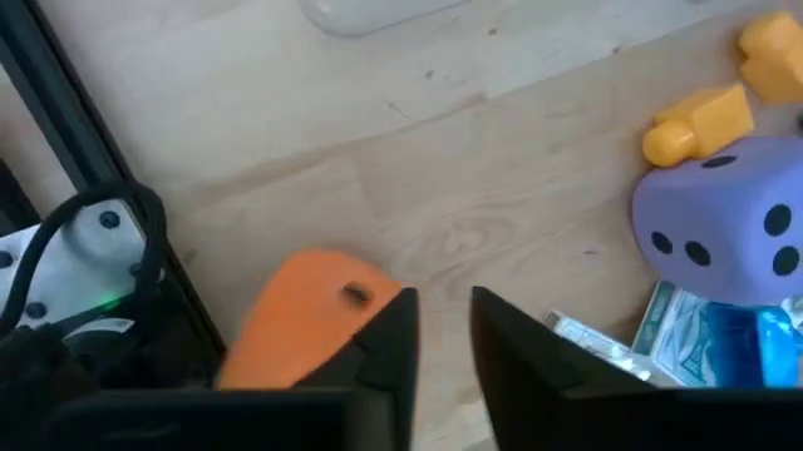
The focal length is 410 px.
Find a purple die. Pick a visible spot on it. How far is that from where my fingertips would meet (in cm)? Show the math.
Where the fingertips would meet: pixel (442, 300), depth ≈ 11.0 cm
Purple die: pixel (718, 206), depth ≈ 22.5 cm
Ahead = object depth − fingertip depth = 22.5 − 11.0 = 11.5 cm
Right of the fingertips ≈ 16.5 cm
Down from the fingertips ≈ -3.2 cm
Distance = √(ahead² + right² + down²) = √(11.5² + 16.5² + (-3.2)²) = 20.4 cm
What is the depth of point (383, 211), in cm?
25.6
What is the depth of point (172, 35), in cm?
21.6
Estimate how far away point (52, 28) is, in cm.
20.5
